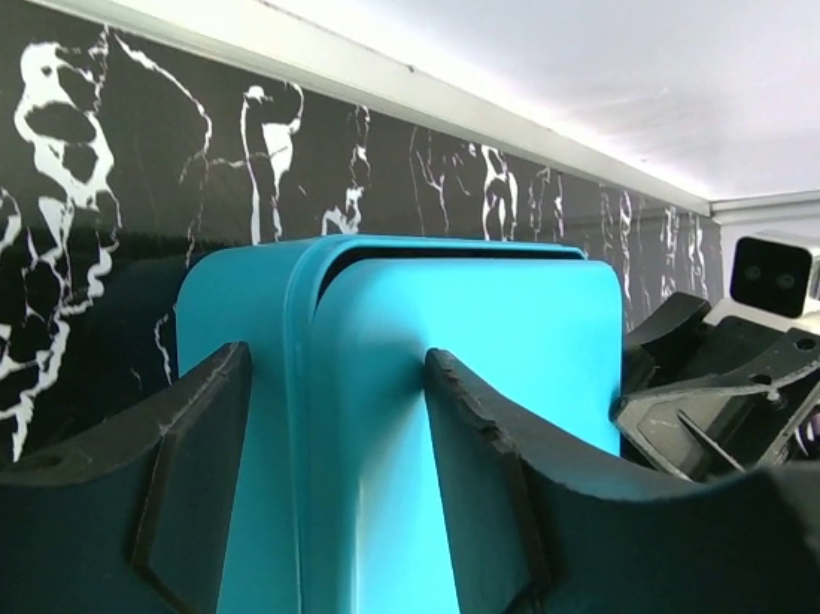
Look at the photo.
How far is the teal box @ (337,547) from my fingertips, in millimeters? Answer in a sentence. Right now, the teal box @ (337,547) is 43 mm from the gripper tips.
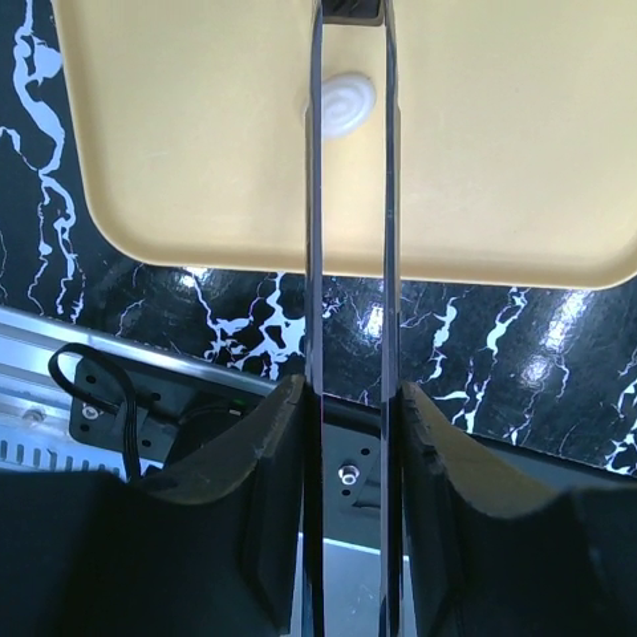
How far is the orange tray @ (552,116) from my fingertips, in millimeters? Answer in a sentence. Right now, the orange tray @ (552,116) is 193 mm from the gripper tips.
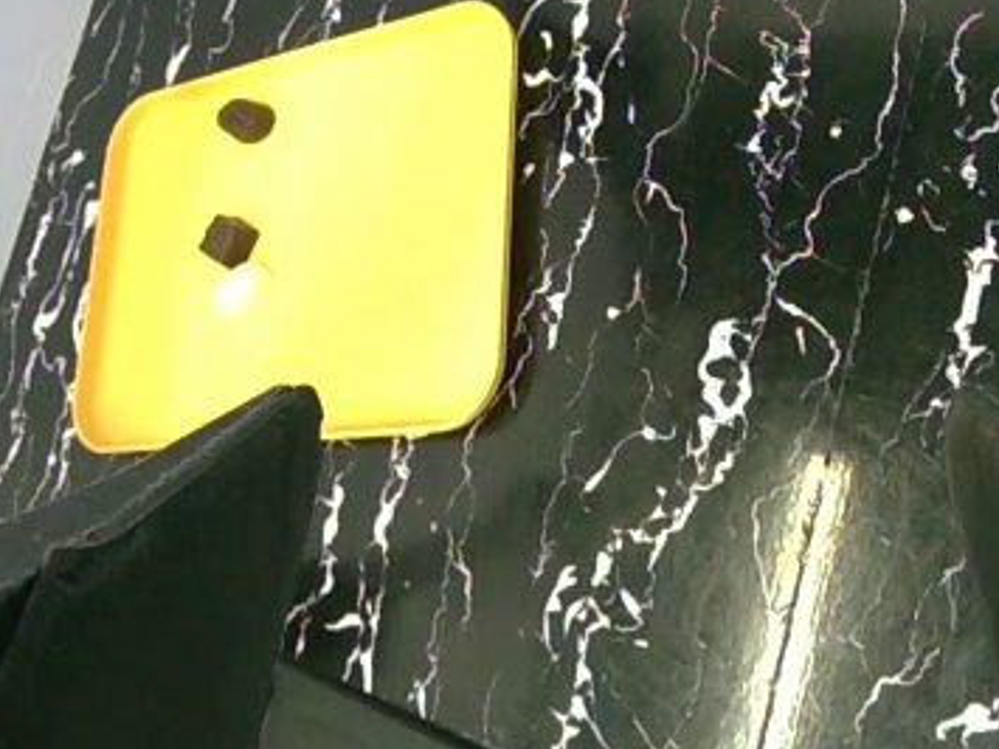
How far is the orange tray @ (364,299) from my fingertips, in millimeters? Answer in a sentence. Right now, the orange tray @ (364,299) is 441 mm from the gripper tips.
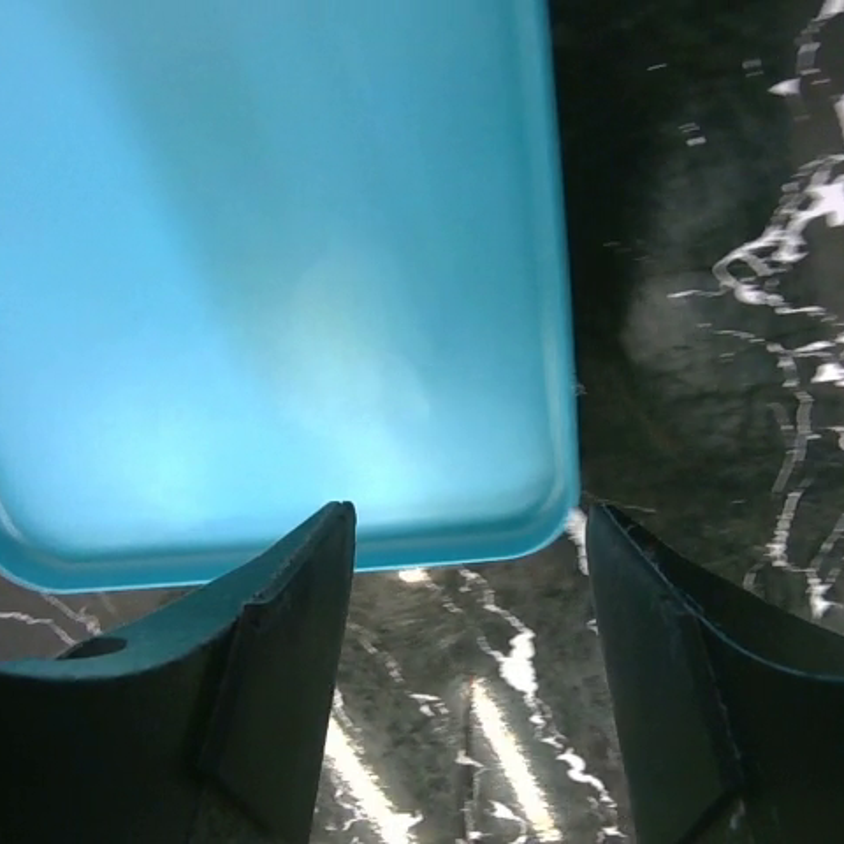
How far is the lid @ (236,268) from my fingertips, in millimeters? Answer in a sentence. Right now, the lid @ (236,268) is 91 mm from the gripper tips.
